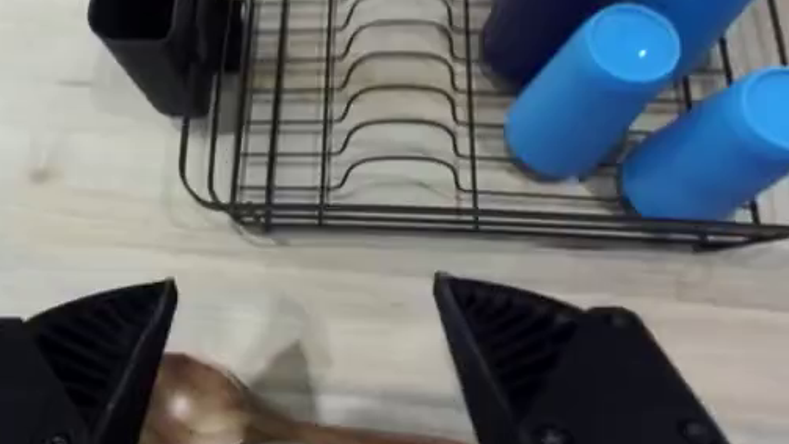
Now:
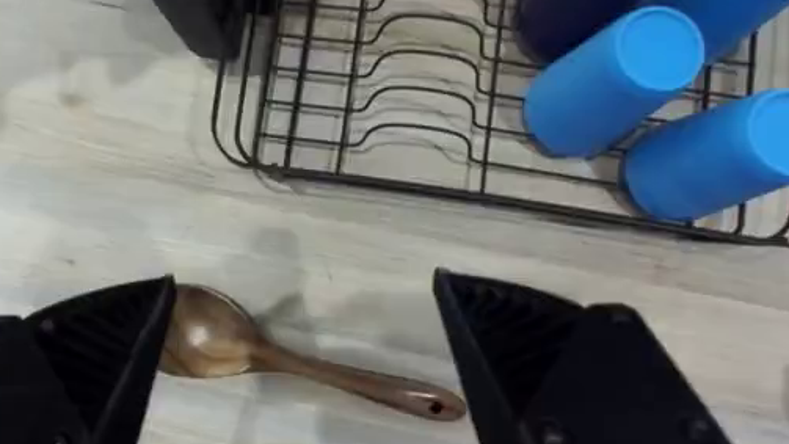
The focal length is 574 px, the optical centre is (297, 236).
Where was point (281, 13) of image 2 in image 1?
[249, 71]
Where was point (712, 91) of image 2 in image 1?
[695, 99]
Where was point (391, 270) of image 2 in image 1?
[391, 317]
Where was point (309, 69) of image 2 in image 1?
[282, 121]
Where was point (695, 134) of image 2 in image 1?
[689, 129]
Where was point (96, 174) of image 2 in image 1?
[68, 248]
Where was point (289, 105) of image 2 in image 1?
[265, 157]
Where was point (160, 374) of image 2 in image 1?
out of view
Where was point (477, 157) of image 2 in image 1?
[466, 187]
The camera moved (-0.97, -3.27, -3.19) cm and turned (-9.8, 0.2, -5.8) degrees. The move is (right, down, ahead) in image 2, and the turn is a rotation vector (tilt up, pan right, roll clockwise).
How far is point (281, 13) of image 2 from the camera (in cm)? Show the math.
In image 1: (249, 71)
Lens distortion: small
With the camera's turn undone = (249, 71) rotated by (9.8, -0.2, 5.8) degrees = (267, -46)
Shift in y = -46 − 13 = -59 px
Pixels from centre = -46 − 236 = -282 px
Depth = (focal length × move down − pixels from centre × move ahead) ÷ shift = (574 × (-3.27) − (-282) × (-3.19)) ÷ (-59) = (-1876.98 − 899.58) ÷ (-59) = -2776.56 ÷ (-59) = 47.1 cm
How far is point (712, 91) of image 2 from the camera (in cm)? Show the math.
In image 1: (695, 99)
Lens distortion: small
With the camera's turn undone = (695, 99) rotated by (9.8, -0.2, 5.8) degrees = (730, 35)
Shift in y = 35 − 91 = -56 px
Pixels from centre = 35 − 236 = -201 px
Depth = (focal length × move down − pixels from centre × move ahead) ÷ shift = (574 × (-3.27) − (-201) × (-3.19)) ÷ (-56) = (-1876.98 − 641.19) ÷ (-56) = -2518.17 ÷ (-56) = 45.0 cm
